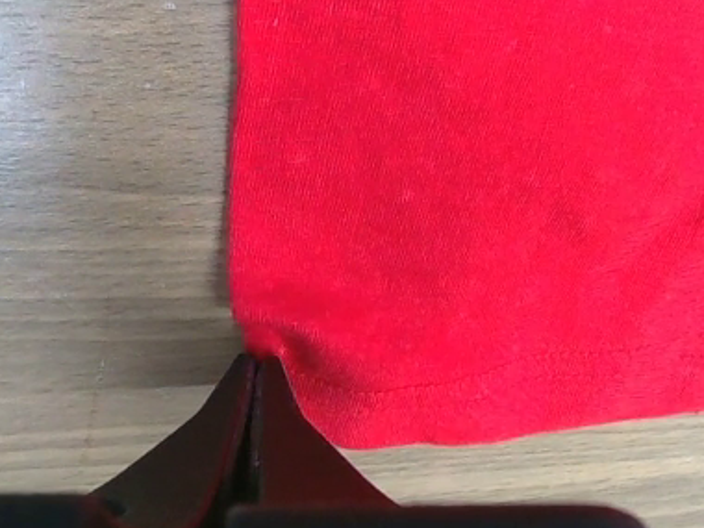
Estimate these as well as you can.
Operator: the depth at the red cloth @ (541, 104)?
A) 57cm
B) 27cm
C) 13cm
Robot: C) 13cm
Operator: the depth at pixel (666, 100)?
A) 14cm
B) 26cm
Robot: A) 14cm
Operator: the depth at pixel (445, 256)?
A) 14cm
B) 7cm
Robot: A) 14cm
